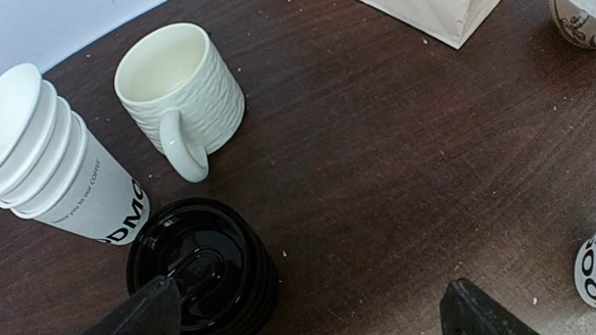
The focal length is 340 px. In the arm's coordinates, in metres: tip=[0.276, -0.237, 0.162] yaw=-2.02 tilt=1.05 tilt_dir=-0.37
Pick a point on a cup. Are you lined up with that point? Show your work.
Cup: pixel (180, 126)
Where the gripper would land if lowered vertically: (340, 321)
Error right in the picture ~ -0.110 m
Error up in the picture ~ 0.128 m
Picture right, in the arm's axes = (cos(yaw), sin(yaw)) = (cos(-2.02), sin(-2.02)) = (-0.434, -0.901)
Picture up, in the arm's axes = (-sin(yaw), cos(yaw)) = (0.901, -0.434)
Move = error right * picture right + error up * picture up = -0.110 * (-0.434, -0.901) + 0.128 * (0.901, -0.434) = (0.163, 0.044) m
Target = tip + move = (0.276, -0.237) + (0.163, 0.044) = (0.439, -0.193) m
Distance to move = sqrt(0.163**2 + 0.044**2) = 0.169 m
Lined up (within 0.02 m)? 0.169 >= 0.02, so no
